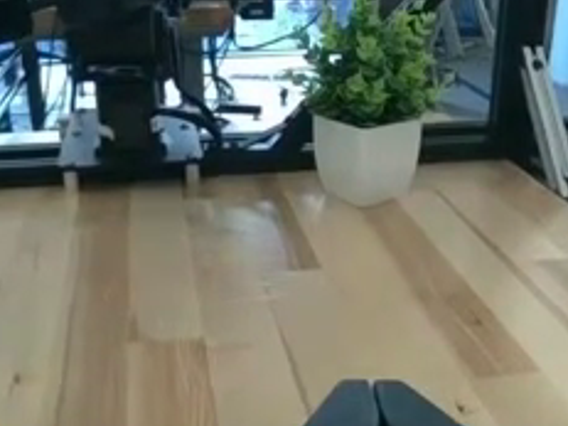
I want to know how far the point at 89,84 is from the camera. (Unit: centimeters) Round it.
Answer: 74 centimeters.
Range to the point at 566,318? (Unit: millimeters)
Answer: 496 millimeters.
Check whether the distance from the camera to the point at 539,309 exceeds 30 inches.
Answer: No.
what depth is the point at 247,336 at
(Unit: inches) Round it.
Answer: 19 inches.
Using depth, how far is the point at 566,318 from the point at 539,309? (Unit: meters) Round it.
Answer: 0.02 meters.
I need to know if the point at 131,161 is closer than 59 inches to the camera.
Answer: Yes.
